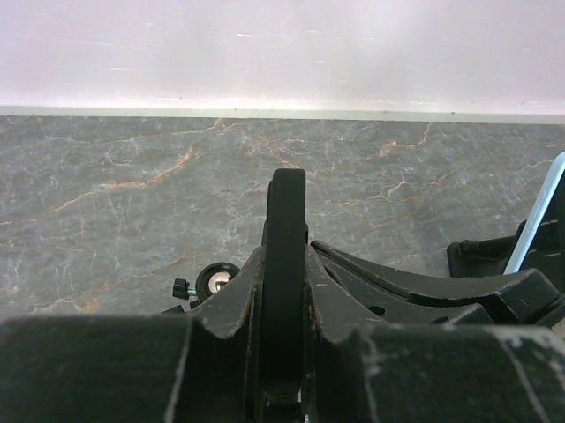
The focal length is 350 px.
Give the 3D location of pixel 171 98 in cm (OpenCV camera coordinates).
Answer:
(-16.8, -16.6, 49.8)

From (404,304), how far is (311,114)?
0.413m

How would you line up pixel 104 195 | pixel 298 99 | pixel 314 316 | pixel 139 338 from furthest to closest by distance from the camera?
1. pixel 298 99
2. pixel 104 195
3. pixel 314 316
4. pixel 139 338

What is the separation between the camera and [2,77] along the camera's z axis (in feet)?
1.504

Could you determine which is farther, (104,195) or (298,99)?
(298,99)

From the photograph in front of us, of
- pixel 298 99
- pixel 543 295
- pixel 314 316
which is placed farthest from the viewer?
pixel 298 99

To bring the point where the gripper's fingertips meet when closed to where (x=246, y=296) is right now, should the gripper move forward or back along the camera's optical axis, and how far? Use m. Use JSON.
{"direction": "back", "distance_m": 0.059}

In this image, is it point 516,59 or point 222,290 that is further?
point 516,59

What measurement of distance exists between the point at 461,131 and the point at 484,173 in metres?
0.075

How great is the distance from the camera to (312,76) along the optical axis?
47.6 cm

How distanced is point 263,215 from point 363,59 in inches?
9.77

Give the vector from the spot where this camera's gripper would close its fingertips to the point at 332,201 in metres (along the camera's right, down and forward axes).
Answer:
(0.057, -0.032, 0.277)

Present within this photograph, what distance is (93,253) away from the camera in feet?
1.238

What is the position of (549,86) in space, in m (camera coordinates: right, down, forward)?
(0.385, -0.185, 0.503)

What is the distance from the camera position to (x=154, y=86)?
0.480 m

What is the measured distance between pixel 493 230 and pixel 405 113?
20.9cm

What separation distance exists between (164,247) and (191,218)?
0.045m

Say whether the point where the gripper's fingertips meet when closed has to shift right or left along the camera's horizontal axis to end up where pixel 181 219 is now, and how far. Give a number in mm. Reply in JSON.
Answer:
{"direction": "left", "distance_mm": 122}

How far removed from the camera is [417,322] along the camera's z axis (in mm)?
115

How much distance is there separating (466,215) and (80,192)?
0.473m

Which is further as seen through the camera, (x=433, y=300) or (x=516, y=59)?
(x=516, y=59)

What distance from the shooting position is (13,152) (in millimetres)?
441

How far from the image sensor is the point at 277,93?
0.500m

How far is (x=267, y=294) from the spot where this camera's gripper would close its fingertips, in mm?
54

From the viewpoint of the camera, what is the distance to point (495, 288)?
4.15 inches

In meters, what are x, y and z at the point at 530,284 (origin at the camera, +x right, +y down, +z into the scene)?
(0.073, 0.022, 0.104)

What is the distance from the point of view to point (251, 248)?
390mm
